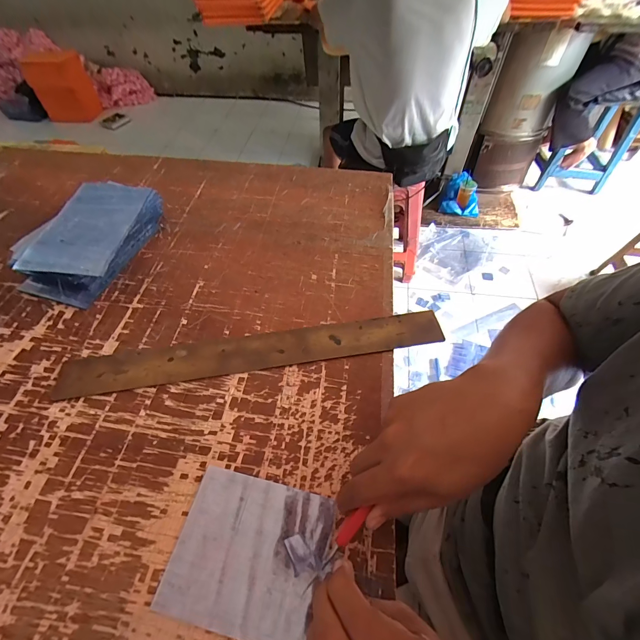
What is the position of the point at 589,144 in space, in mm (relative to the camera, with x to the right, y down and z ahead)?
(1558, -1018, 1891)

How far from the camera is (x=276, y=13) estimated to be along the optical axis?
1.260m

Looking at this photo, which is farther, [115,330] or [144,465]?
[115,330]

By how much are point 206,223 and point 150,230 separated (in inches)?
3.27

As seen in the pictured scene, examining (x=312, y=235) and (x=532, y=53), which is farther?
(x=532, y=53)

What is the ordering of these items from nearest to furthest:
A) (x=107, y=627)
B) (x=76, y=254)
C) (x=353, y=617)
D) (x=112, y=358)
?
(x=353, y=617), (x=107, y=627), (x=112, y=358), (x=76, y=254)

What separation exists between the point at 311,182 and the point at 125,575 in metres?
0.570

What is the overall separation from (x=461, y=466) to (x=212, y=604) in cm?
21.6

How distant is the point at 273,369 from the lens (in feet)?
1.214

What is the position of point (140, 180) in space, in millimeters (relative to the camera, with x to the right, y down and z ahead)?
(-327, -254, 595)

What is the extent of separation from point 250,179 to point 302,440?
1.523ft

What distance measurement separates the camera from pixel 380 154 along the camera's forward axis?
1142 millimetres

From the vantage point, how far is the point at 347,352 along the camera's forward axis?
38.1 cm

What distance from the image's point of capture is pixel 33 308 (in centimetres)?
41.9

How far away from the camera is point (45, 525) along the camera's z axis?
0.281 metres

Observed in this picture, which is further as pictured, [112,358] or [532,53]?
[532,53]

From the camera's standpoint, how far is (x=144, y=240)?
49.0 centimetres

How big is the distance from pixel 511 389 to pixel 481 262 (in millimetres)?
1687

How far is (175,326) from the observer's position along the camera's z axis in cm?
40.3

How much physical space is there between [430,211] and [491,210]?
1.435 feet

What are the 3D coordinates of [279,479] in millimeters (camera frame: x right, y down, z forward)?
(-38, 149, 305)

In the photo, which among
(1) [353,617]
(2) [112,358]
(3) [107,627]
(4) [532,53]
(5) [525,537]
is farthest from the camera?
(4) [532,53]

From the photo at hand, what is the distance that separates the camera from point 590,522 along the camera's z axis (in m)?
0.242
